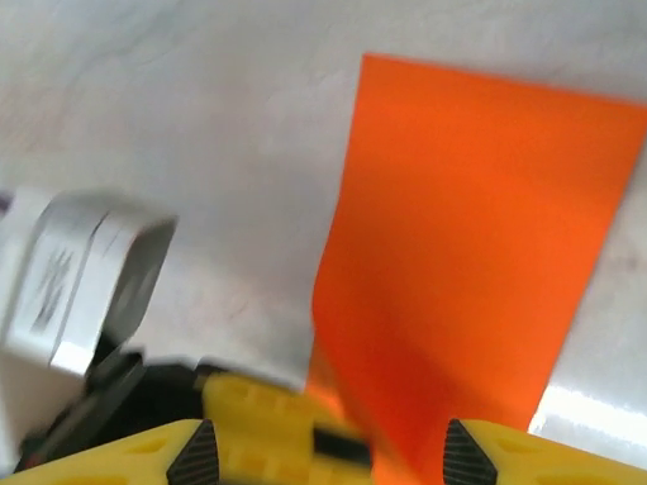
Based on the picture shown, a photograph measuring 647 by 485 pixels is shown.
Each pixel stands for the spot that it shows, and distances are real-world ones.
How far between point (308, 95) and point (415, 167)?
0.06 metres

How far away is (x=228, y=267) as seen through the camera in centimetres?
25.3

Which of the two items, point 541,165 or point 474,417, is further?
point 474,417

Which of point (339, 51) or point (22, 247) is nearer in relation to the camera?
point (22, 247)

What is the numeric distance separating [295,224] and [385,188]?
0.163 ft

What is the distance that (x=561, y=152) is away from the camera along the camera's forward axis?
0.14m

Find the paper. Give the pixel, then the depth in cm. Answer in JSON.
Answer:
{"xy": [481, 243], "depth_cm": 16.5}

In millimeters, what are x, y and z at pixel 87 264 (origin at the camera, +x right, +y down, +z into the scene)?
(-60, 6, 127)

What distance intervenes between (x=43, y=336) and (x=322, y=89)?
0.13m

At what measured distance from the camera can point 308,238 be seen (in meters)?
0.21

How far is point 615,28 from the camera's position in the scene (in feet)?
0.43

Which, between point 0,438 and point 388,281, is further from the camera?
point 388,281

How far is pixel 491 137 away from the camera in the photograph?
15.6 cm

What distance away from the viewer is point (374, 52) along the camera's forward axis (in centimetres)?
17.6

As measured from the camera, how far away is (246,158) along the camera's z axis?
0.749 feet

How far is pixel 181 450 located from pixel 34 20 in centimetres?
35.5

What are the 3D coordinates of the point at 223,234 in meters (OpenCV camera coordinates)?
(-0.050, -0.004, 0.251)

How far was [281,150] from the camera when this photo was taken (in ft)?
0.70
